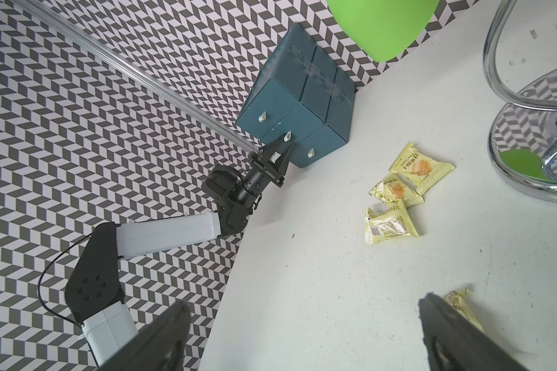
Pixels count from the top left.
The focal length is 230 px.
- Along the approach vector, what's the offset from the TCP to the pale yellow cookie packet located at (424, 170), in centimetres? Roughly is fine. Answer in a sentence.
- The forward offset of the pale yellow cookie packet located at (424, 170) from the gripper's fingertips along the gripper's axis is 23 centimetres.
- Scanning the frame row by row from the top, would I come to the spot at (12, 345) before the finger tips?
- No.
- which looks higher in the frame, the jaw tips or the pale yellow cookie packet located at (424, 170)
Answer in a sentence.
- In the frame, the pale yellow cookie packet located at (424, 170) appears higher than the jaw tips.
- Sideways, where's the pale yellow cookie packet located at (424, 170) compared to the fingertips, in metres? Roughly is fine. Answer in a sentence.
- To line the gripper up with the pale yellow cookie packet located at (424, 170), it needs to move 0.18 metres to the right.
